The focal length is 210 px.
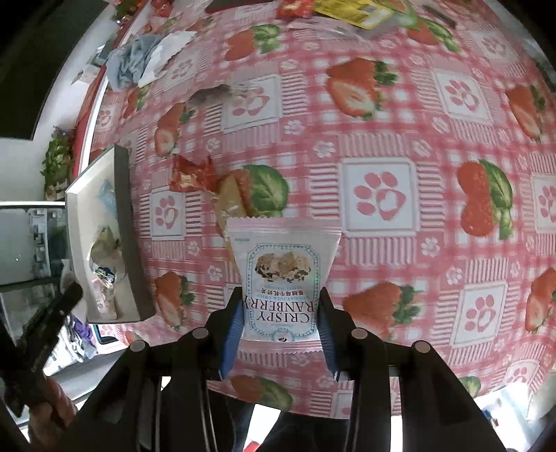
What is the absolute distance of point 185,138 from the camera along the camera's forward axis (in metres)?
0.24

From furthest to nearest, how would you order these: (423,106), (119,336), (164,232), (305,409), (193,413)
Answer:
(119,336) → (164,232) → (305,409) → (423,106) → (193,413)

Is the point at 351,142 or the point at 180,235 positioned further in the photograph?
the point at 180,235

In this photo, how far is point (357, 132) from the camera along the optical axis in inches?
6.91

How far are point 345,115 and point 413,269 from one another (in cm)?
15.8

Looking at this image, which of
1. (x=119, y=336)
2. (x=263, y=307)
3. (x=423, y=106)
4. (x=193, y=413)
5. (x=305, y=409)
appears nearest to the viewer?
(x=193, y=413)

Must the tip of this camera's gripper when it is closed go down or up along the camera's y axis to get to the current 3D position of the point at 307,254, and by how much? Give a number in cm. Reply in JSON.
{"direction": "up", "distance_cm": 2.9}

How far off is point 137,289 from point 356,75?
0.38 metres

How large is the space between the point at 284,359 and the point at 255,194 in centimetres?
17.7

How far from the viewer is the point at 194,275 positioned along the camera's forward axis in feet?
0.79

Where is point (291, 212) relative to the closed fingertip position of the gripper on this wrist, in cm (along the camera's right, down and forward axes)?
(0.9, -6.0, 7.0)

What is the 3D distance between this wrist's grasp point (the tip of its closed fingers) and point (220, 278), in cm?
11.9

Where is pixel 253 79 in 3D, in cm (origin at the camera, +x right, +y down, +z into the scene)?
(-3.2, -18.8, 20.4)

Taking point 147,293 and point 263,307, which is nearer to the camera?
point 263,307

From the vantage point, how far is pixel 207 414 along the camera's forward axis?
44 millimetres

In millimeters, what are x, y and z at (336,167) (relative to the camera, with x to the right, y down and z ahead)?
(51, -64, 184)

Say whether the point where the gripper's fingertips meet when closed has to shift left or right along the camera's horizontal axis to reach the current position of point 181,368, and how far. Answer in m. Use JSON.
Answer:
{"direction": "left", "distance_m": 0.034}

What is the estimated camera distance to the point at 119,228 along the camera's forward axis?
0.24 meters

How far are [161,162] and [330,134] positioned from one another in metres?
0.23

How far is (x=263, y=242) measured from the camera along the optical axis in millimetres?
102

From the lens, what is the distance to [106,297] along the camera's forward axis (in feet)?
0.89

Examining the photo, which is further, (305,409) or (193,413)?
(305,409)

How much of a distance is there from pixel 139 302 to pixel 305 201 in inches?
10.24

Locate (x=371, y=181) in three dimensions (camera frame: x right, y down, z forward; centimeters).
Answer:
(8.1, -5.0, 17.4)

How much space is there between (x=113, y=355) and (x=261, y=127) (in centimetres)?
137.3

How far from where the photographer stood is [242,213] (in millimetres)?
202

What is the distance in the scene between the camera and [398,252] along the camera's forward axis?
0.17m
